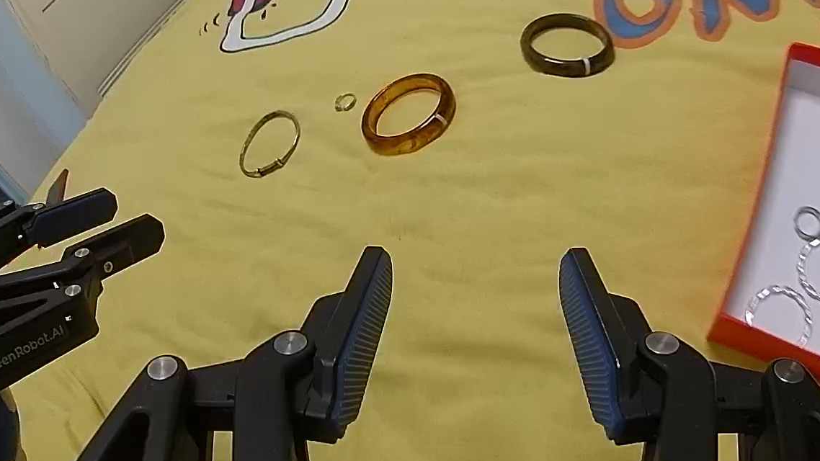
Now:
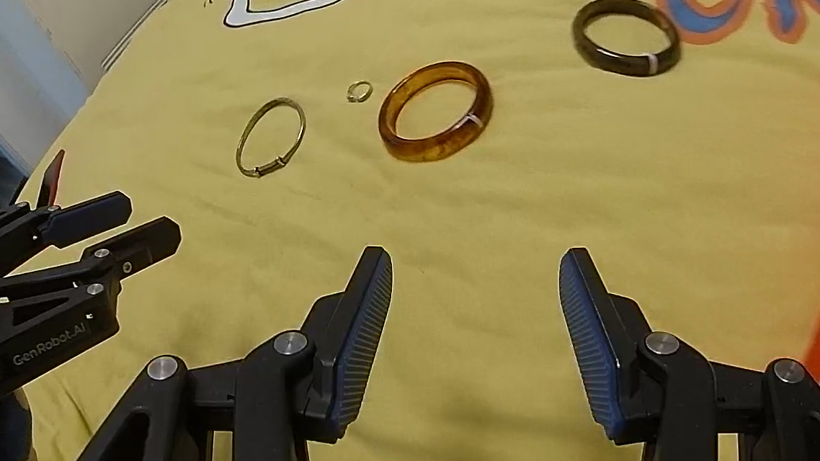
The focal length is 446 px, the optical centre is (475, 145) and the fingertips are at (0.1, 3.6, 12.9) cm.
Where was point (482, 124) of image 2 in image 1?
[446, 122]
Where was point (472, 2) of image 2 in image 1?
[439, 24]
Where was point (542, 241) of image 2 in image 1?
[493, 207]
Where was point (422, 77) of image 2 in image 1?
[398, 87]
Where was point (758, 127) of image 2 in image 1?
[677, 111]
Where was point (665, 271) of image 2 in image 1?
[594, 226]
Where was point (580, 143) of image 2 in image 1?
[525, 132]
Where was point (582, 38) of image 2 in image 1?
[529, 49]
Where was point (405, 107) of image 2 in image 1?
[383, 113]
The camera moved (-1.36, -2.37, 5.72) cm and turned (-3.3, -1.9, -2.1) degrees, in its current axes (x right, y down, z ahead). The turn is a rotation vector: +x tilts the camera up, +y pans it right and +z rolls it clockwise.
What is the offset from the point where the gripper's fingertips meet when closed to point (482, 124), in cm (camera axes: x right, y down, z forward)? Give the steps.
Match in image 1: (446, 122)
Lens distortion: small
Without the rotation = (446, 122) rotated by (3.3, 1.9, 2.1) degrees = (462, 95)
Disparity in y = 95 − 124 = -29 px
Pixels from centre = 95 − 145 = -50 px
Depth = (focal length × move down − pixels from centre × move ahead) / disparity = (446 × (-2.37) − (-50) × 5.72) / (-29) = (-1057.02 − (-286)) / (-29) = -771.02 / (-29) = 26.6 cm
Right of the camera = (x − centre x) × depth / focal length = (482 − 475) × 26.6 / 446 = 0.4 cm
Down from the camera = (y − centre y) × depth / focal length = (124 − 145) × 26.6 / 446 = -1.3 cm
From the fingertips = (right, down, depth) − fingertips = (0.4, -1.3, 26.6) − (0.1, 3.6, 12.9) = (0.3, -4.9, 13.7) cm
Between the fingers? no
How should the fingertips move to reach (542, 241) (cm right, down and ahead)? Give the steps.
Match in image 1: (493, 207)
Lens distortion: small
Without the rotation = (493, 207) rotated by (3.3, 1.9, 2.1) degrees = (506, 182)
Disparity in y = 182 − 241 = -59 px
Pixels from centre = 182 − 145 = 37 px
Depth = (focal length × move down − pixels from centre × move ahead) / disparity = (446 × (-2.37) − 37 × 5.72) / (-59) = (-1057.02 − 211.64) / (-59) = -1268.66 / (-59) = 21.5 cm
Right of the camera ≈ 3.3 cm
Down from the camera ≈ 4.8 cm
From the fingertips = (right, down, depth) − fingertips = (3.3, 4.8, 21.5) − (0.1, 3.6, 12.9) = (3.2, 1.2, 8.6) cm
Between the fingers? no
